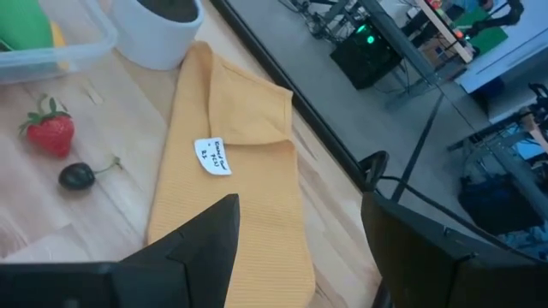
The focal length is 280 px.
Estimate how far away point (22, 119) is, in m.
0.243
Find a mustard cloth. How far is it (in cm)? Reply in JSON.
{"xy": [231, 106], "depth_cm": 37.2}
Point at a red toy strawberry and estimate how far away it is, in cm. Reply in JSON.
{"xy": [48, 127], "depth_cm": 22.6}
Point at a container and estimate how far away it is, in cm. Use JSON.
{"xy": [84, 47], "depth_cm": 25.3}
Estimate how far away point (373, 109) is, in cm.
278.2
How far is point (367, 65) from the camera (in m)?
2.700
